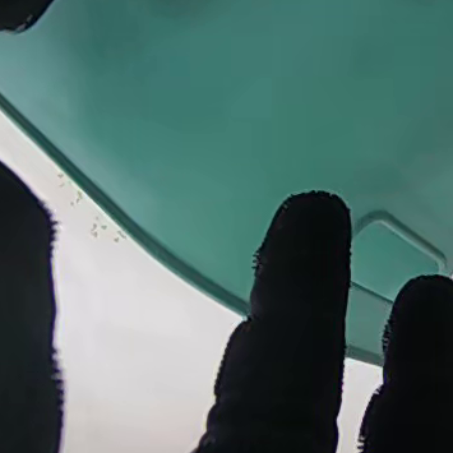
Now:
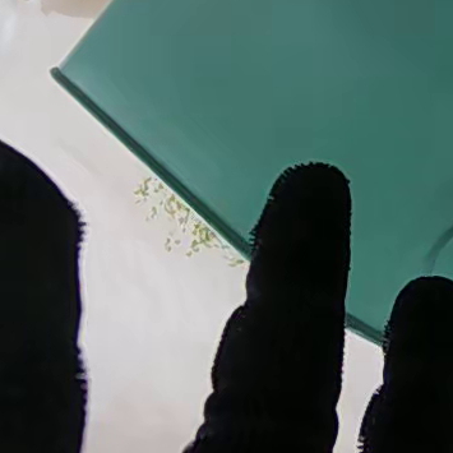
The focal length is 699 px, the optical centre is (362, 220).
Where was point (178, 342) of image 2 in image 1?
[109, 330]
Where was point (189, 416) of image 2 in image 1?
[122, 406]
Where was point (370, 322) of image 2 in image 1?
hidden
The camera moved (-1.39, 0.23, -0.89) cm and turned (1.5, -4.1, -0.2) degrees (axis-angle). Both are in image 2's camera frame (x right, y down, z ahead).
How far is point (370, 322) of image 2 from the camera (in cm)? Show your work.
In image 1: hidden, so can't triangulate
Depth by eye ≈ 24.0 cm
